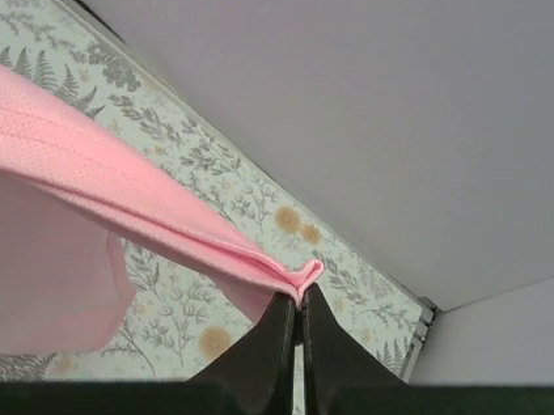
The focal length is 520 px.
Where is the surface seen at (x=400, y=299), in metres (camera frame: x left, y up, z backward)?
(-0.184, -0.137, -0.759)

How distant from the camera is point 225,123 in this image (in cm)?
71.9

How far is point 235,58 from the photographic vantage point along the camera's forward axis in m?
0.64

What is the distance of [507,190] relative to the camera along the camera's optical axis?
0.58 metres

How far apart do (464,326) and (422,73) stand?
0.39 m

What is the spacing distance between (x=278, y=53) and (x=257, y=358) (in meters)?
0.56

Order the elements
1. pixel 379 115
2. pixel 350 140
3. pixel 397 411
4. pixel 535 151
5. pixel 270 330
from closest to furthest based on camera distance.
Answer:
pixel 397 411 → pixel 270 330 → pixel 535 151 → pixel 379 115 → pixel 350 140

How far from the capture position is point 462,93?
0.53 metres

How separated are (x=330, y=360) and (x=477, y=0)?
460 mm

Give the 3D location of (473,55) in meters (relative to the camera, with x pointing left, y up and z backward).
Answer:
(-0.191, 0.147, -0.494)

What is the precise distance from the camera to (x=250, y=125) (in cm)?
71.1

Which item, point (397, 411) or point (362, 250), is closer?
point (397, 411)

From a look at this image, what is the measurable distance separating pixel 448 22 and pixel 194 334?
1.400 ft

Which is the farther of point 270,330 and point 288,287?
point 288,287

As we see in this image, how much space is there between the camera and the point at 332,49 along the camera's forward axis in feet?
1.86

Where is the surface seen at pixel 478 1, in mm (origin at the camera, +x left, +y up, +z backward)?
(-182, 185, -459)

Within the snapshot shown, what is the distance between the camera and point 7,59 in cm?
62.0

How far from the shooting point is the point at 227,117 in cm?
72.0

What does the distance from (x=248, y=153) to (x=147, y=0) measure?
0.755 ft

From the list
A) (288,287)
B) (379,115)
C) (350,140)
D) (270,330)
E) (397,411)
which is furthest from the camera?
(350,140)

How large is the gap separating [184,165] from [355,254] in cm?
27.6

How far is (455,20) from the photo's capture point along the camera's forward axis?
0.48 metres

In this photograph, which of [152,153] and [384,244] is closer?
[152,153]
